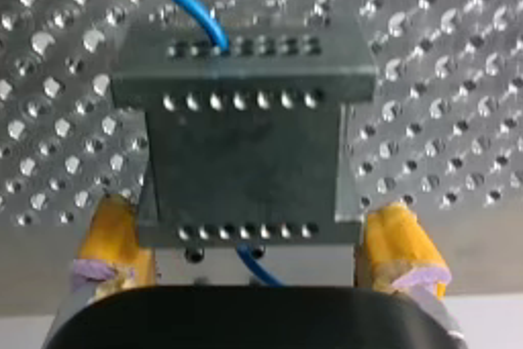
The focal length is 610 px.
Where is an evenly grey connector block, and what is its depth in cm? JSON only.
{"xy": [250, 182], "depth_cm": 10.6}
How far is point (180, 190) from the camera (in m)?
0.107
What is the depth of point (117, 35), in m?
0.242
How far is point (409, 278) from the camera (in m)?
0.110
